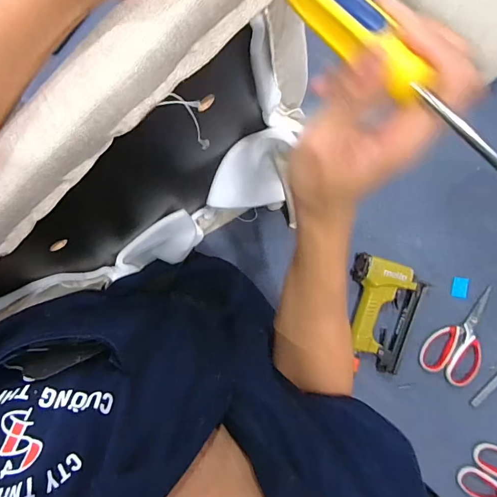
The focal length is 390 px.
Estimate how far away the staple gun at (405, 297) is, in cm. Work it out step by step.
Edges: (390, 260), (390, 374)
Real span: about 20.6 cm
Span in the image = 374 - 260 = 114 px
Depth = focal length * real span / span in the image = 390 * 20.6 / 114 = 70.5 cm
